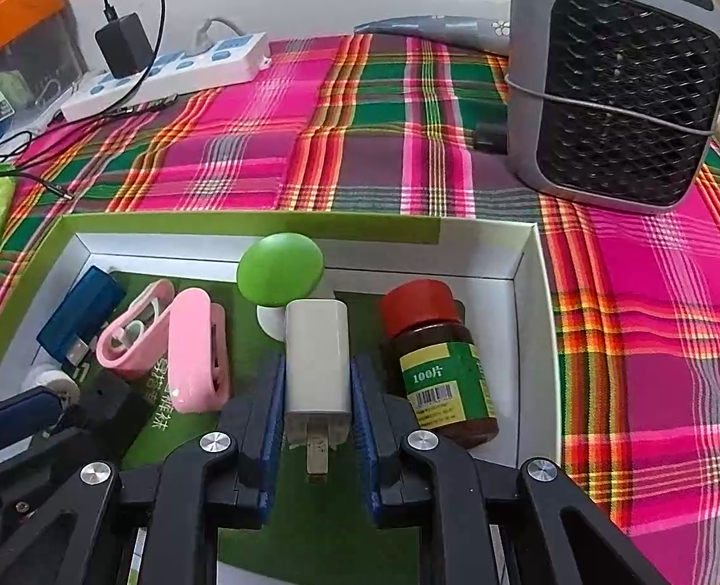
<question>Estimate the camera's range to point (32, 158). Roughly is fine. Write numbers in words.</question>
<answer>thirty centimetres</answer>
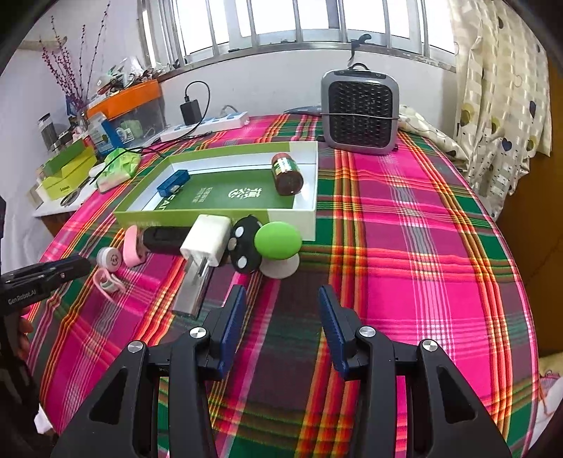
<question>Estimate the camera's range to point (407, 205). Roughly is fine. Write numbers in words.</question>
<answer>twenty-one centimetres</answer>
